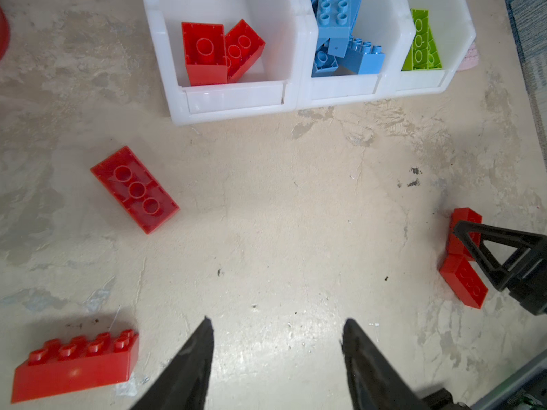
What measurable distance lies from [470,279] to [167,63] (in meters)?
0.415

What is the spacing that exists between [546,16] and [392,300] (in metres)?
0.651

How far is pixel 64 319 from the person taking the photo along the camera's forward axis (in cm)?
18.5

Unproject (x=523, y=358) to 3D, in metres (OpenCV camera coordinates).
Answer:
(0.392, 0.224, 0.360)

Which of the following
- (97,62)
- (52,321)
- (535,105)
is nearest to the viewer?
(52,321)

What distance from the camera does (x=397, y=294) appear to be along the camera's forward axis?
0.291 metres

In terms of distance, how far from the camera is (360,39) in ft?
0.856

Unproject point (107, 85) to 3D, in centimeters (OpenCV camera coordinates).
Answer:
(-15.1, -10.2, 20.9)

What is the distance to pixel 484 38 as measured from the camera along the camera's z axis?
417 mm

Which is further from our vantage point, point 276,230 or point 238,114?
point 276,230

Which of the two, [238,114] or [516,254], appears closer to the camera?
[238,114]

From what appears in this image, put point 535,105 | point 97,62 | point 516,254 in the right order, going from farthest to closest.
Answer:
1. point 535,105
2. point 516,254
3. point 97,62

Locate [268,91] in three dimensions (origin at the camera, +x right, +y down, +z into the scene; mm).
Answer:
(-5, -100, 214)

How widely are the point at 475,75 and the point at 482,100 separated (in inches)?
1.72

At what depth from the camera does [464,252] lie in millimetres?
308

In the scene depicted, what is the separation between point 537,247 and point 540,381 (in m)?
0.299

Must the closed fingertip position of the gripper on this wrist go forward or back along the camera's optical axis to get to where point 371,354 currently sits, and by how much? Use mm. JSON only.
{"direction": "back", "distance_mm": 23}

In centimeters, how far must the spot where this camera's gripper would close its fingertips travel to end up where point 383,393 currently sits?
4.4

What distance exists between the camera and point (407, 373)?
28.5cm

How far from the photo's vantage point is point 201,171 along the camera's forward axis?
22.8 cm

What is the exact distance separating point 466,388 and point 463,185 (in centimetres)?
26.7

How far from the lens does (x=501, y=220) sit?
1.240 feet

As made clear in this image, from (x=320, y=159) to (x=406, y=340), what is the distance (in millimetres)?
238

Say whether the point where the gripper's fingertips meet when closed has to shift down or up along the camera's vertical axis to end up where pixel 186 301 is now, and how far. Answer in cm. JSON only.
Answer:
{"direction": "down", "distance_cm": 3.3}

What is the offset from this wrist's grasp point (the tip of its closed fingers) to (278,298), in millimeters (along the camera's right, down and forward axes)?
(4, 42, 145)

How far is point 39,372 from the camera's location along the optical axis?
154 millimetres

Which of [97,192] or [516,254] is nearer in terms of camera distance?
[97,192]
